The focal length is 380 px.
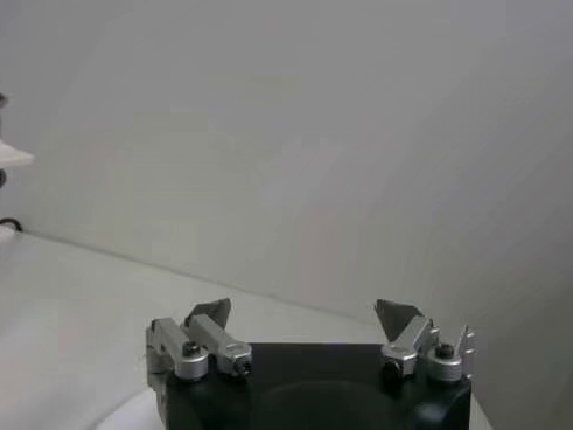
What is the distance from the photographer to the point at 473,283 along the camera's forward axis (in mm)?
525

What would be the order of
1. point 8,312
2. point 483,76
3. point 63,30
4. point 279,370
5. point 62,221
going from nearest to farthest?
1. point 279,370
2. point 8,312
3. point 483,76
4. point 63,30
5. point 62,221

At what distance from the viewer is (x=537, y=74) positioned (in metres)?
0.456

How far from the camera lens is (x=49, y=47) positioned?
52.3cm

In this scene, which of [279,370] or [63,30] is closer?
[279,370]

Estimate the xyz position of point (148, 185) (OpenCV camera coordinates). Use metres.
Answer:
(-0.200, -0.043, 0.553)

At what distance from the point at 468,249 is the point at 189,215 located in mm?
393

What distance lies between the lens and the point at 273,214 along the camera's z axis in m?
0.541

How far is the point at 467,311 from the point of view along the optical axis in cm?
53.7

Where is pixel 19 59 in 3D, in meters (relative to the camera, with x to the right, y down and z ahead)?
(-0.374, -0.218, 0.530)

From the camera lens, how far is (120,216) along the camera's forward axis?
1.870ft

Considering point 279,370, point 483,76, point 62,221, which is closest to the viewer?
point 279,370

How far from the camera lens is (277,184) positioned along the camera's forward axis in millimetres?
530

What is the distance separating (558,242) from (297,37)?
431mm

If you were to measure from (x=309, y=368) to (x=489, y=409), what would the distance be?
0.567 meters

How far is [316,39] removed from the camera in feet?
1.579

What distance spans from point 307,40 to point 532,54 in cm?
27.0

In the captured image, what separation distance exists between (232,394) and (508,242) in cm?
49.0

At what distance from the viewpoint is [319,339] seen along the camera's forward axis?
50.6cm

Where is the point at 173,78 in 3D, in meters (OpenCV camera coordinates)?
(-0.153, -0.183, 0.515)

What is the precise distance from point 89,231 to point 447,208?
0.523 m

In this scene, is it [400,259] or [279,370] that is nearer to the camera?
[279,370]

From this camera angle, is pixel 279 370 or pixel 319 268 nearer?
pixel 279 370
